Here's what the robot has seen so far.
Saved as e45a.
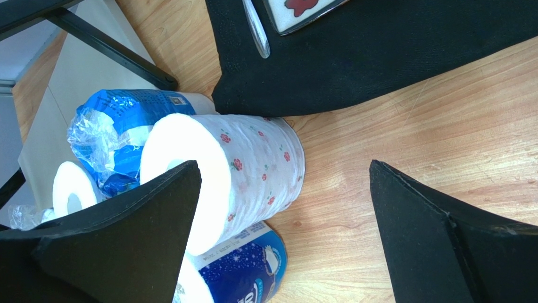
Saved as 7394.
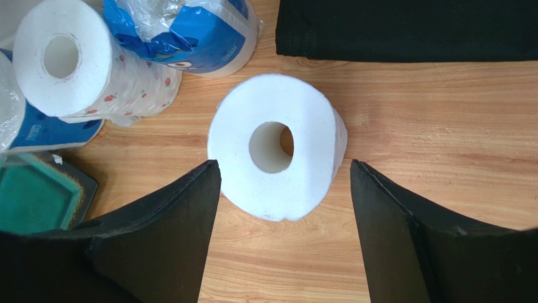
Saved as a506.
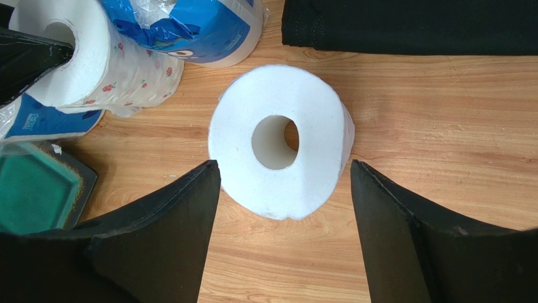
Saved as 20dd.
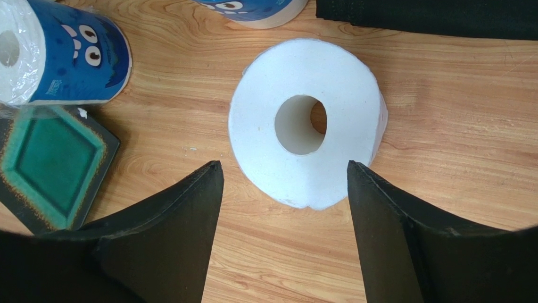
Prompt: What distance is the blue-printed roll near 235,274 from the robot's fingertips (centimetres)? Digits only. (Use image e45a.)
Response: 15.4

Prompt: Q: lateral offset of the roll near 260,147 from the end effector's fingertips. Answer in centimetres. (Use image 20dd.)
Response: left: 1.7

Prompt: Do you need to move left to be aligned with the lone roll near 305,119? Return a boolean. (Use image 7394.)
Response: false

